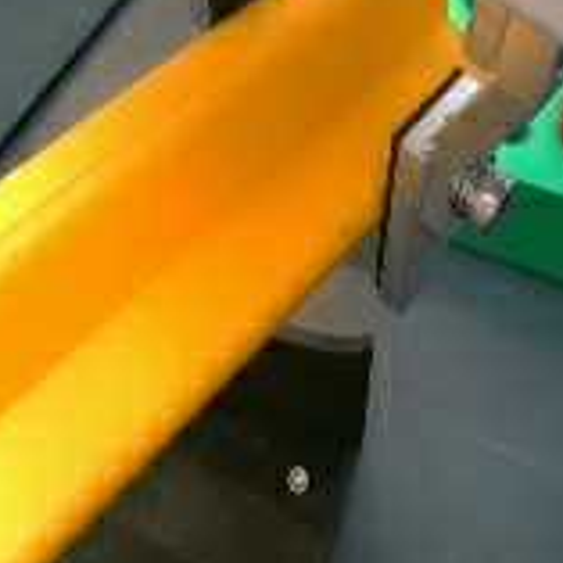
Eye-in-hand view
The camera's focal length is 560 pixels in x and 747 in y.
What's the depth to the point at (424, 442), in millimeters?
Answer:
Looks like 280 millimeters.
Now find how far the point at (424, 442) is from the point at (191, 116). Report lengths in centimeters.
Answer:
They're about 20.2 centimeters apart.
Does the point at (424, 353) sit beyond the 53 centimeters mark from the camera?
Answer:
no
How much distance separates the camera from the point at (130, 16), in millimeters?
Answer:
461 millimeters.
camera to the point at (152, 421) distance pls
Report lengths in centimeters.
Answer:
The camera is 11.7 centimeters from the point at (152, 421).
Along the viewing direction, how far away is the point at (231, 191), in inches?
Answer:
Its depth is about 5.1 inches.
